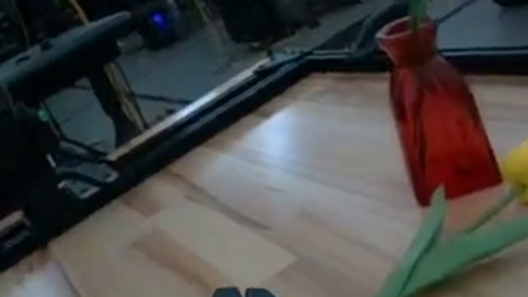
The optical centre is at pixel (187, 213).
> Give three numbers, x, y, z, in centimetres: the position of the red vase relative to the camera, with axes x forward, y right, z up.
34.7, 15.2, 5.1
